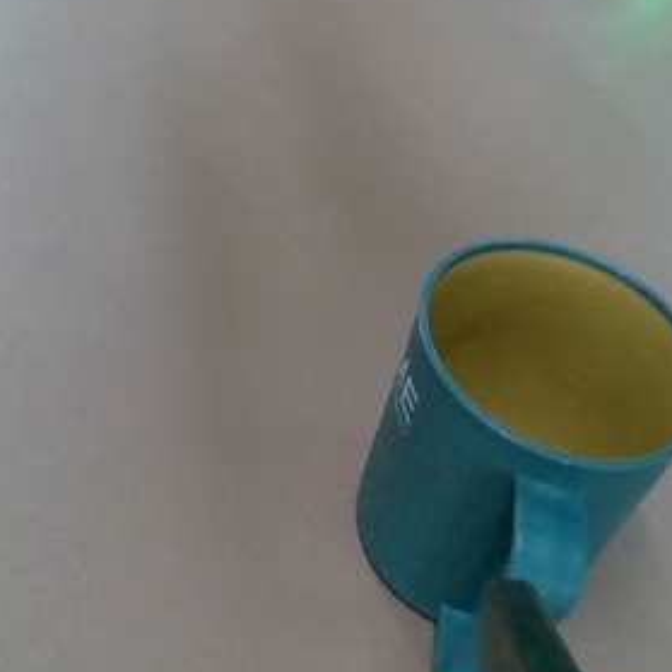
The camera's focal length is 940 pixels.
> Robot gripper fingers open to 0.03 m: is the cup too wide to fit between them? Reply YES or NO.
YES
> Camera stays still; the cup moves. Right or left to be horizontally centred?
Left
